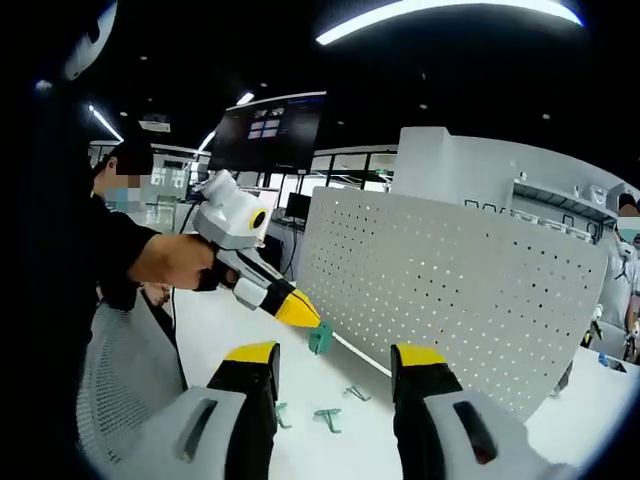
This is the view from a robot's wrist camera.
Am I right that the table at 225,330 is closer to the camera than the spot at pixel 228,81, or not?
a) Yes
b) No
a
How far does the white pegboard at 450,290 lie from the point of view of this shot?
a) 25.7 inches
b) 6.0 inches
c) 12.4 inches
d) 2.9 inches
c
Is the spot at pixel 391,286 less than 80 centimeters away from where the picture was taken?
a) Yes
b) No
a
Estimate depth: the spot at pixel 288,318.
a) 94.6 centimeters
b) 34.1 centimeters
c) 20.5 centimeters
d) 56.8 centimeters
c
